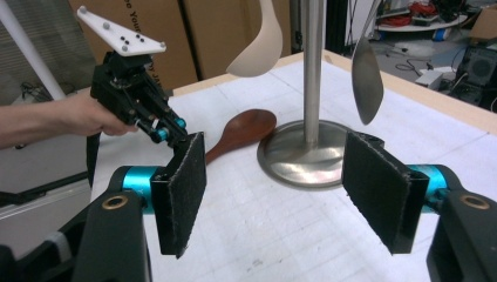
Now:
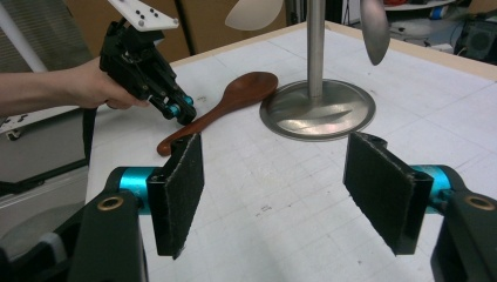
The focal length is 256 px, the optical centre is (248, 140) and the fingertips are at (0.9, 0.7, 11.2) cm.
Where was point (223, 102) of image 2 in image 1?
[222, 142]
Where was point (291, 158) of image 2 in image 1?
[284, 207]
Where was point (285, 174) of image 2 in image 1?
[277, 225]
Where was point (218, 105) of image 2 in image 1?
[218, 144]
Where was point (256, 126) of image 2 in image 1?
[252, 169]
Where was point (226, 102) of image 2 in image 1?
[225, 142]
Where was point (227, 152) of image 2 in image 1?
[223, 196]
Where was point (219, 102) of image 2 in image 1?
[219, 141]
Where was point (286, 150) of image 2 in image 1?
[280, 199]
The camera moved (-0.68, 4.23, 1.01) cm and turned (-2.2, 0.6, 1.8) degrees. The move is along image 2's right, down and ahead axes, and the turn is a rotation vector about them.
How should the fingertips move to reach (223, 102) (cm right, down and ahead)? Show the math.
In image 1: (222, 142)
Lens distortion: small
Corrected for the turn = (222, 142) rotated by (2.2, -0.6, -1.8) degrees = (219, 133)
Shift in y = 133 - 102 = 31 px
Pixels from centre = 133 - 140 = -7 px
Depth = (focal length * move down - pixels from centre * move ahead) / shift = (256 * 4.23 - (-7) * 1.01) / 31 = (1082.88 - (-7.07)) / 31 = 1089.95 / 31 = 35.2 cm
Right of the camera = (x - centre x) * depth / focal length = (223 - 248) * 35.2 / 256 = -3.4 cm
Down from the camera = (y - centre y) * depth / focal length = (102 - 140) * 35.2 / 256 = -5.2 cm
Offset = (right, down, depth) - fingertips = (-3.4, -5.2, 35.2) - (0.9, 0.7, 11.2) = (-4.3, -5.9, 24.0) cm
Between the fingers? no
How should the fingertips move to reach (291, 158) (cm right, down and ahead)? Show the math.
In image 1: (284, 207)
Lens distortion: small
Corrected for the turn = (284, 207) rotated by (2.2, -0.6, -1.8) degrees = (283, 195)
Shift in y = 195 - 158 = 37 px
Pixels from centre = 195 - 140 = 55 px
Depth = (focal length * move down - pixels from centre * move ahead) / shift = (256 * 4.23 - 55 * 1.01) / 37 = (1082.88 - 55.55) / 37 = 1027.33 / 37 = 27.8 cm
Right of the camera = (x - centre x) * depth / focal length = (291 - 248) * 27.8 / 256 = 4.7 cm
Down from the camera = (y - centre y) * depth / focal length = (158 - 140) * 27.8 / 256 = 2.0 cm
Offset = (right, down, depth) - fingertips = (4.7, 2.0, 27.8) - (0.9, 0.7, 11.2) = (3.8, 1.3, 16.6) cm
Between the fingers? no
